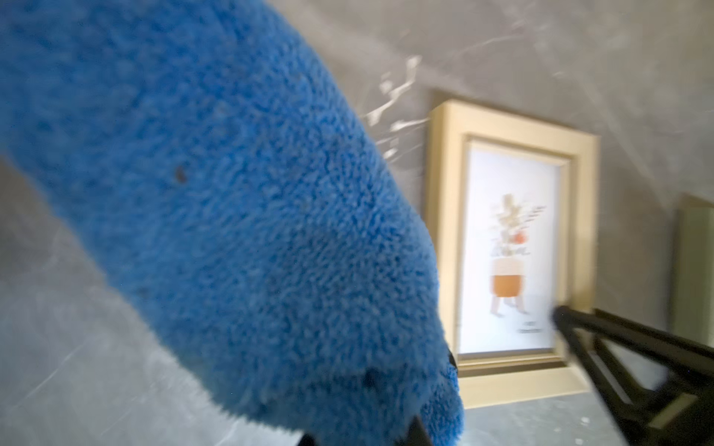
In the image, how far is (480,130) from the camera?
0.581ft

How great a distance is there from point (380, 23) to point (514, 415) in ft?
0.99

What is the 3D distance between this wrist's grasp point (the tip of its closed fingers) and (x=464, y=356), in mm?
123

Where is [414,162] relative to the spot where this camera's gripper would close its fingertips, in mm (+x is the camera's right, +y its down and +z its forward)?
(42, -88, 88)

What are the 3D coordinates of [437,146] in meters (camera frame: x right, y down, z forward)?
(0.058, -0.047, 0.178)

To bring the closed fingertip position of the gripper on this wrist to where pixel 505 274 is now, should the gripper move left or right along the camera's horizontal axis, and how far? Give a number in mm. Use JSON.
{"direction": "right", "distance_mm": 112}

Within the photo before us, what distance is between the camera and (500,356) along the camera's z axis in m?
0.19

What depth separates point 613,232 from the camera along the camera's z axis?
9.12 inches

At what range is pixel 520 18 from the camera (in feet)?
0.69

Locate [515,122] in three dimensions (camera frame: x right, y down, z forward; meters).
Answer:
(0.117, -0.065, 0.184)

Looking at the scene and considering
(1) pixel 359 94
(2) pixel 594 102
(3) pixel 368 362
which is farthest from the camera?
(2) pixel 594 102

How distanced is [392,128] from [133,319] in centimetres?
19.5

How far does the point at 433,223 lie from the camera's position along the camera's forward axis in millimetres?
176

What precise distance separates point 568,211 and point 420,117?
0.14 metres

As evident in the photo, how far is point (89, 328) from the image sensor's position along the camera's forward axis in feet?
0.45

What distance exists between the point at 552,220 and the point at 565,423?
16.7 centimetres

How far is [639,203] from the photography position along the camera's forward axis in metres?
0.24

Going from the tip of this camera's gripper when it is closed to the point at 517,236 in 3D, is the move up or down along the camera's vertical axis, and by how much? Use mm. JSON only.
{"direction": "up", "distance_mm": 37}

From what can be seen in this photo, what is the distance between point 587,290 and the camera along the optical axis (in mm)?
199

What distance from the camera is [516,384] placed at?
0.18 m

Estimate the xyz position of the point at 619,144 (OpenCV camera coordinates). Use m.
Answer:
(0.249, -0.065, 0.236)

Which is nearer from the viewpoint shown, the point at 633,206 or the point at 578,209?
the point at 578,209

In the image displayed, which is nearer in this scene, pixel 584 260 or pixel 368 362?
pixel 368 362

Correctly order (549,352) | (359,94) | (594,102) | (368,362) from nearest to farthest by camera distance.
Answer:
1. (368,362)
2. (359,94)
3. (549,352)
4. (594,102)

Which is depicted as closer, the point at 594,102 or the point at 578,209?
the point at 578,209

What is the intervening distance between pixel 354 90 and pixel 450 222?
0.355 ft

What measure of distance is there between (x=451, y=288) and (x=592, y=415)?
0.647 feet
